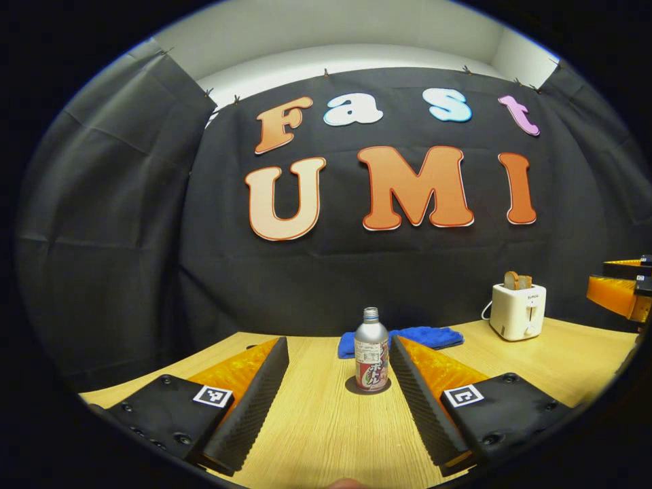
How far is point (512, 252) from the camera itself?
53.6cm

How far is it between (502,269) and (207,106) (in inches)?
63.67

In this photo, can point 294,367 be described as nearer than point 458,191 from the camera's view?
Yes

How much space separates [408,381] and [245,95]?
50.02 inches

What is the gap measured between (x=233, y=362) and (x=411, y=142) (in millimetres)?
759

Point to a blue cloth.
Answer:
(420, 337)

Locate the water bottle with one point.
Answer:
(370,350)

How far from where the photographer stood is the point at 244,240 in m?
0.676

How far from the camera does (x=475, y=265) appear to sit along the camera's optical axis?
55.1 centimetres

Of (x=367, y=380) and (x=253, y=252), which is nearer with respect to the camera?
(x=367, y=380)

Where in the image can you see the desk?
[321, 434]

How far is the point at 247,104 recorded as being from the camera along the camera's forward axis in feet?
2.595

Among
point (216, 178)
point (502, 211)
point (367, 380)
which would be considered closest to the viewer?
point (367, 380)

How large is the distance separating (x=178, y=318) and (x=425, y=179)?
41.25 inches

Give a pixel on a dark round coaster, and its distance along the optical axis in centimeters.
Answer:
(354, 389), 30.8 centimeters

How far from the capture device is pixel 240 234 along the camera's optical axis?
684 mm

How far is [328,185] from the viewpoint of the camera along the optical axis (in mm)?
631

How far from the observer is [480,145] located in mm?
581

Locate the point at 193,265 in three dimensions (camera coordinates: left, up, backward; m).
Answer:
(0.502, -0.086, -0.708)

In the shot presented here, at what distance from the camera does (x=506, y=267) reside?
1.761ft

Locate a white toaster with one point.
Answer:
(517,310)

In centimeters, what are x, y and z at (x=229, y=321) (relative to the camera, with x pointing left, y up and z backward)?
(34.8, -31.1, -68.1)
